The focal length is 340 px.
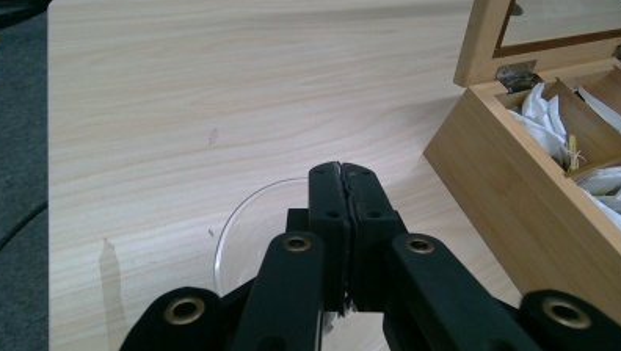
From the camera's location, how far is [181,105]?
28.1cm

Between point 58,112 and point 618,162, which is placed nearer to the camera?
point 618,162

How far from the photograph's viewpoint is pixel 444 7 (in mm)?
447

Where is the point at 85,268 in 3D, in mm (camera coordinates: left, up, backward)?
(133, -55, -199)

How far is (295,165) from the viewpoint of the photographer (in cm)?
26.3

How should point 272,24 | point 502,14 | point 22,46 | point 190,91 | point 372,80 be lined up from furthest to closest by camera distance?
point 22,46
point 272,24
point 372,80
point 190,91
point 502,14

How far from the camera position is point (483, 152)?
0.232 m

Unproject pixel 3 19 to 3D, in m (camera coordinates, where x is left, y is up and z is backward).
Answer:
(1.111, 0.565, -1.229)

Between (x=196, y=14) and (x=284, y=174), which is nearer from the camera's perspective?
(x=284, y=174)

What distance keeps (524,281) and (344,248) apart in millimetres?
203

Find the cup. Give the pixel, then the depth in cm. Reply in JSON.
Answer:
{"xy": [256, 237], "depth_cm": 22.5}

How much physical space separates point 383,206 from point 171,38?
31.7 cm

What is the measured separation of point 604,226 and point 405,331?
6.82 inches

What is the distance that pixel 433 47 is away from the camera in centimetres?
38.7

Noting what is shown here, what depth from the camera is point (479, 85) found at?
0.232 meters

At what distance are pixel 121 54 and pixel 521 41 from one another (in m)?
0.328

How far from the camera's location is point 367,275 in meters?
0.083

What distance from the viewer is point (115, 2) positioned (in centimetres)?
34.7
